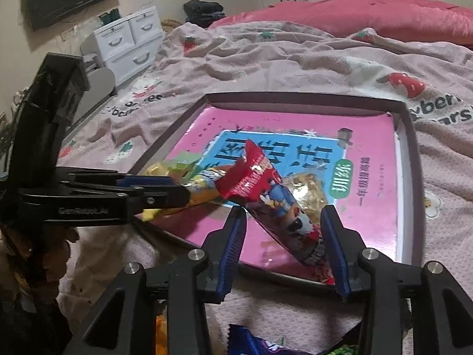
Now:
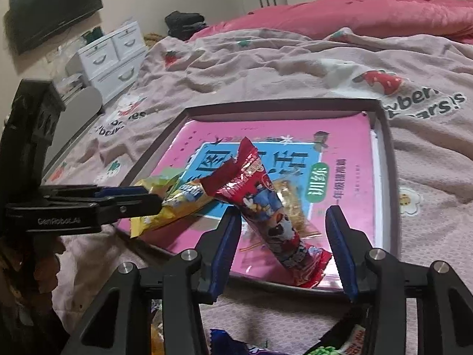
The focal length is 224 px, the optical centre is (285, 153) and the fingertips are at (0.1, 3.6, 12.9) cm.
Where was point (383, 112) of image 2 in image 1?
[408, 114]
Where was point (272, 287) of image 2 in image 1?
[292, 283]
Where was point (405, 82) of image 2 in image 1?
[428, 87]
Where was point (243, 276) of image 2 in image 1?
[261, 271]
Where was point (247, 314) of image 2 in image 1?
[263, 309]
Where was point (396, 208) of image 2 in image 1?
[421, 210]
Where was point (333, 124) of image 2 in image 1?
[357, 122]
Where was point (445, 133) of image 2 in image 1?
[466, 141]
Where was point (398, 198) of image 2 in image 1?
[423, 201]
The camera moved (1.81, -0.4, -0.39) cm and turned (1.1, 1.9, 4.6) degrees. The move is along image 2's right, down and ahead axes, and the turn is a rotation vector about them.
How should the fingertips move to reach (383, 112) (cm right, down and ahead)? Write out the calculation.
In image 1: (408, 114)
Lens distortion: too large to triangulate
Depth by eye ≈ 24.0 cm
Right of the camera ≈ 11.4 cm
Down from the camera ≈ -4.8 cm
Offset = (right, down, depth) - fingertips = (11.4, -4.8, 24.0) - (0.1, 3.6, 12.9) = (11.3, -8.4, 11.1) cm
Is that point where the fingertips would close? no
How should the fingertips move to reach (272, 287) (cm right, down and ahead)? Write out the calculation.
In image 1: (292, 283)
Lens distortion: too large to triangulate
Depth by eye ≈ 12.8 cm
Right of the camera ≈ -0.8 cm
Down from the camera ≈ 8.7 cm
Offset = (right, down, depth) - fingertips = (-0.8, 8.7, 12.8) - (0.1, 3.6, 12.9) = (-0.9, 5.1, -0.1) cm
Is that point where the fingertips would close? no
